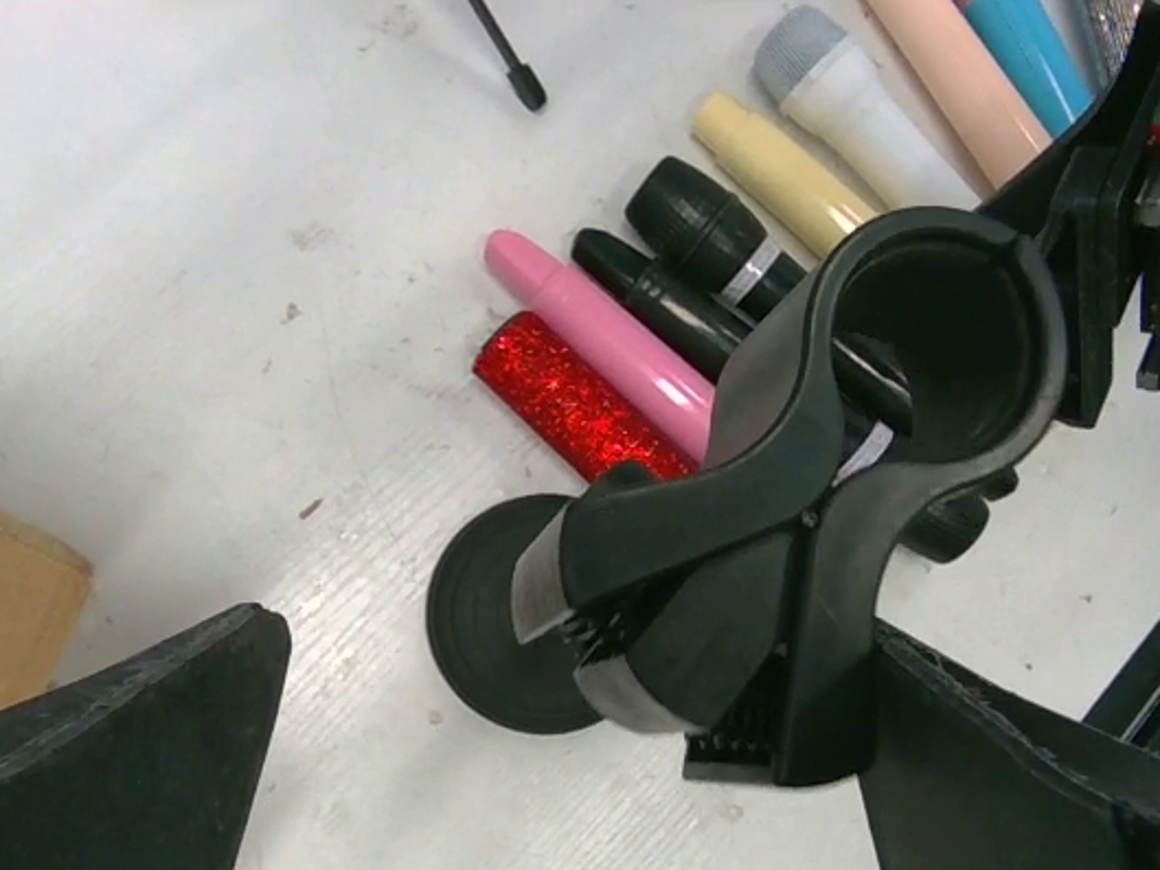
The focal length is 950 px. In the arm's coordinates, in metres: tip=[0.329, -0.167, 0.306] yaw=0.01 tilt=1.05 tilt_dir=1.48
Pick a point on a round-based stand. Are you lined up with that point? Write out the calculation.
Round-based stand: at (509, 678)
Going straight down, the gripper lands at: (558, 632)
Gap right in the picture ≈ 0.017 m (measured in the arm's xy plane; from this camera angle, the point appears left of the landing spot)
Gap up in the picture ≈ -0.008 m
Picture right, in the arm's axes = (cos(yaw), sin(yaw)) = (cos(0.01), sin(0.01)) = (1.000, 0.010)
Picture up, in the arm's axes = (-sin(yaw), cos(yaw)) = (-0.010, 1.000)
Move = gap right · picture right + gap up · picture up = 0.017 · (1.000, 0.010) + (-0.008) · (-0.010, 1.000) = (0.017, -0.008) m
Goal = tip + move = (0.329, -0.167) + (0.017, -0.008) = (0.346, -0.175) m
Distance to move = √(0.017² + (-0.008)²) = 0.019 m
Lined up (within 0.02 m)? 0.019 < 0.02, so yes
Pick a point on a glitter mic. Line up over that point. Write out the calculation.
Glitter mic: at (560, 397)
Going straight down, the gripper lands at: (558, 632)
Gap right in the picture ≈ 0.034 m
Gap up in the picture ≈ 0.116 m
Picture right, in the arm's axes = (cos(yaw), sin(yaw)) = (cos(0.01), sin(0.01)) = (1.000, 0.010)
Picture up, in the arm's axes = (-sin(yaw), cos(yaw)) = (-0.010, 1.000)
Move = gap right · picture right + gap up · picture up = 0.034 · (1.000, 0.010) + 0.116 · (-0.010, 1.000) = (0.033, 0.116) m
Goal = tip + move = (0.329, -0.167) + (0.033, 0.116) = (0.362, -0.051) m
Distance to move = √(0.033² + 0.116²) = 0.121 m
Lined up before moving (within 0.02 m)? 0.121 ≥ 0.02, so no
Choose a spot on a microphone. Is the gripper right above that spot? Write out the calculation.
Microphone: at (812, 69)
Going straight down, the gripper lands at: (558, 632)
Gap right in the picture ≈ 0.153 m
Gap up in the picture ≈ 0.283 m
Picture right, in the arm's axes = (cos(yaw), sin(yaw)) = (cos(0.01), sin(0.01)) = (1.000, 0.010)
Picture up, in the arm's axes = (-sin(yaw), cos(yaw)) = (-0.010, 1.000)
Move = gap right · picture right + gap up · picture up = 0.153 · (1.000, 0.010) + 0.283 · (-0.010, 1.000) = (0.150, 0.285) m
Goal = tip + move = (0.329, -0.167) + (0.150, 0.285) = (0.479, 0.118) m
Distance to move = √(0.150² + 0.285²) = 0.322 m
Lined up (within 0.02 m)? 0.322 ≥ 0.02, so no
